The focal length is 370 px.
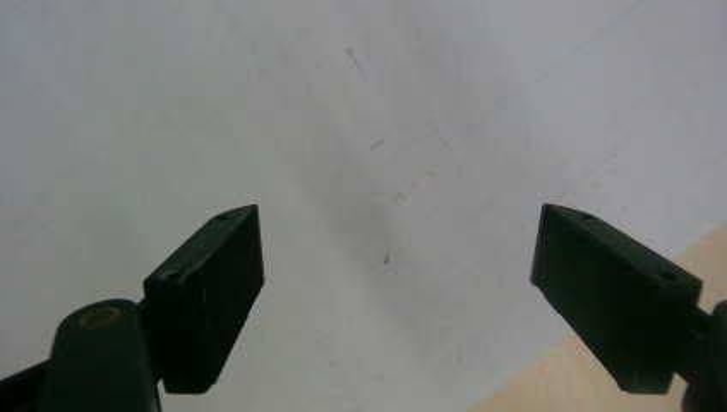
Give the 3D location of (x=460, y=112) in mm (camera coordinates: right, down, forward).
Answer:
(47, -45, 179)

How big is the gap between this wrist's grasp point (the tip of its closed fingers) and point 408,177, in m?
0.073

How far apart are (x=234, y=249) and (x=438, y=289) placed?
0.420ft

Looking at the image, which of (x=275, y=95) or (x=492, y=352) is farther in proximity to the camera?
(x=492, y=352)

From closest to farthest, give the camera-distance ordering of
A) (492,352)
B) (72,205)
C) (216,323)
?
1. (216,323)
2. (72,205)
3. (492,352)

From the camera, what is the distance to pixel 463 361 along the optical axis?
193 millimetres

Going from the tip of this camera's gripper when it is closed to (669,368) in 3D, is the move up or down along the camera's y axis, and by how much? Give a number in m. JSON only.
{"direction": "down", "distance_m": 0.021}

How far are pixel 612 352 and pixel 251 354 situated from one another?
159mm

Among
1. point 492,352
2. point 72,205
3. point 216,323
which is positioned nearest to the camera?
point 216,323

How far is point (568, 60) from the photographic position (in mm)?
180

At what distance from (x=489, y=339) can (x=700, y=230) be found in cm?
12.7

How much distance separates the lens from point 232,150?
0.173m

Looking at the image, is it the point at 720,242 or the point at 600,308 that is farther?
the point at 720,242

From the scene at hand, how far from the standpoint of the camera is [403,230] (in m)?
0.183

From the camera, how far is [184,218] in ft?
0.573

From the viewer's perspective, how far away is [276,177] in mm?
176

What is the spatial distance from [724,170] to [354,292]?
20.3 cm

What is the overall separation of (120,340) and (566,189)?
0.637 ft

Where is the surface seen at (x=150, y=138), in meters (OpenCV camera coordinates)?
(-0.097, -0.031, 0.169)

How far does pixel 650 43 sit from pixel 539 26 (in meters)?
0.058

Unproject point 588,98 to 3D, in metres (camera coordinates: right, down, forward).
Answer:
(0.113, -0.054, 0.183)

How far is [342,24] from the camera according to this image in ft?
0.557

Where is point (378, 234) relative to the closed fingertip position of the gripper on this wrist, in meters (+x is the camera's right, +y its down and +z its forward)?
(-0.001, 0.005, 0.070)

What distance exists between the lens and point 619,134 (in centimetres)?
18.7

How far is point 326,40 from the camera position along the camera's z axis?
0.558ft

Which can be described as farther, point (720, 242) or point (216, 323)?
point (720, 242)

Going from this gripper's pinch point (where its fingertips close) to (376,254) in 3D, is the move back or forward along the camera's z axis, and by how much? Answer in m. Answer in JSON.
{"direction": "forward", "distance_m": 0.071}
